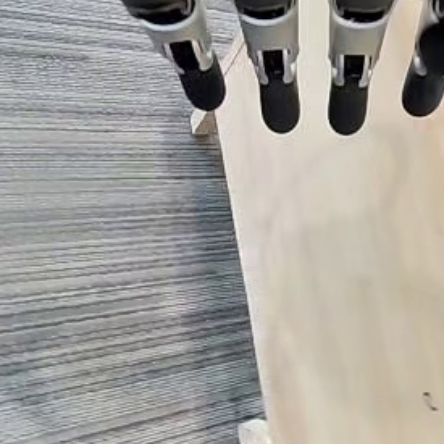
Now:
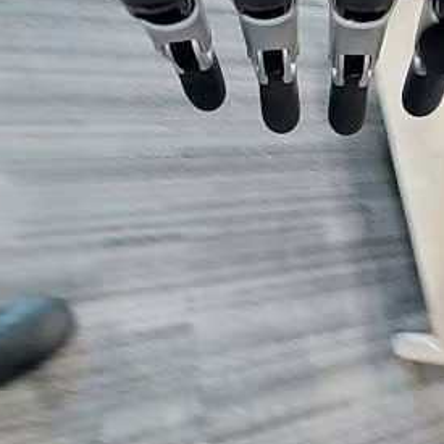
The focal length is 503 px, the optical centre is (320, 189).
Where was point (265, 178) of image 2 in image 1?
[86, 242]
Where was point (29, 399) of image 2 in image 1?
out of view
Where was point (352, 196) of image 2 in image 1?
[202, 260]
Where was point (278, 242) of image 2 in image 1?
[96, 319]
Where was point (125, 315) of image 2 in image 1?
out of view
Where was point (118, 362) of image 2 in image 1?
out of view
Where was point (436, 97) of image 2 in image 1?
on the gripper
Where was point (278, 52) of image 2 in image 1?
on the gripper
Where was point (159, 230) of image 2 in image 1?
out of view
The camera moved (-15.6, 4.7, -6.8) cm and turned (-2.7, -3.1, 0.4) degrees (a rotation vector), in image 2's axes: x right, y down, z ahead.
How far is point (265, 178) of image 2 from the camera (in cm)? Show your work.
Match in image 1: (86, 242)
Lens distortion: small
With the camera's turn undone = (86, 242) rotated by (2.7, 3.1, -0.4) degrees = (119, 219)
Parallax in x = 119 - 265 = -146 px
Pixels from centre = 119 - 320 = -201 px
Depth = (focal length · move right - pixels from centre · move ahead) / parallax = (503 · (-15.6) - (-201) · (-6.8)) / (-146) = (-7846.8 - 1366.8) / (-146) = -9213.6 / (-146) = 63.1 cm
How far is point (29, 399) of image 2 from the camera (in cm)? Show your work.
Match in image 1: out of view, so can't triangulate
Estimated depth ≈ 49.4 cm
